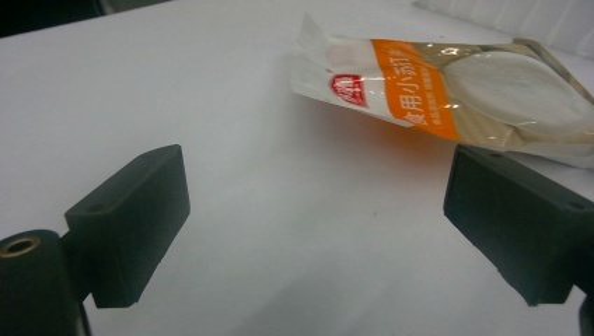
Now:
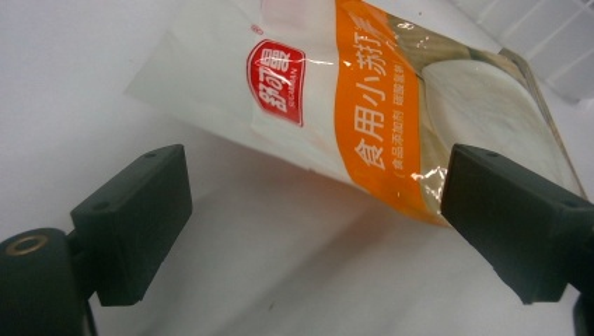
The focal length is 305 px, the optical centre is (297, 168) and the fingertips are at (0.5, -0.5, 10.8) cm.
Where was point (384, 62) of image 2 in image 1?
[413, 68]
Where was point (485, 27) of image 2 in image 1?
[504, 30]
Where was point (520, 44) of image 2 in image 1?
[538, 32]
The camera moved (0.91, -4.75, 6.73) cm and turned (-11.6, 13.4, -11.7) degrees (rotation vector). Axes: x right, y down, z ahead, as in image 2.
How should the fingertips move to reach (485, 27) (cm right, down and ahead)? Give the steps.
Match in image 1: (504, 30)
Lens distortion: small
Corrected for the turn = (504, 30) rotated by (11.6, -13.4, 11.7) degrees = (455, 11)
Shift in x = 455 - 485 = -30 px
Pixels from centre = 455 - 297 = 158 px
Depth = (focal length × move right - pixels from centre × move ahead) / shift = (305 × 0.91 - 158 × 6.73) / (-30) = (277.55 - 1063.34) / (-30) = -785.79 / (-30) = 26.2 cm
Right of the camera ≈ 16.4 cm
Down from the camera ≈ -12.2 cm
From the fingertips = (right, down, depth) - fingertips = (16.4, -12.2, 26.2) - (0.5, -0.5, 10.8) = (15.9, -11.7, 15.4) cm
Would the fingertips close on that exact spot? no
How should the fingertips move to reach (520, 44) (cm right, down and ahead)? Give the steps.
Match in image 1: (538, 32)
Lens distortion: small
Corrected for the turn = (538, 32) rotated by (11.6, -13.4, 11.7) degrees = (480, 23)
Shift in x = 480 - 520 = -40 px
Pixels from centre = 480 - 297 = 183 px
Depth = (focal length × move right - pixels from centre × move ahead) / shift = (305 × 0.91 - 183 × 6.73) / (-40) = (277.55 - 1231.59) / (-40) = -954.04 / (-40) = 23.9 cm
Right of the camera ≈ 17.7 cm
Down from the camera ≈ -9.8 cm
From the fingertips = (right, down, depth) - fingertips = (17.7, -9.8, 23.9) - (0.5, -0.5, 10.8) = (17.2, -9.3, 13.1) cm
Would the fingertips close on that exact spot? no
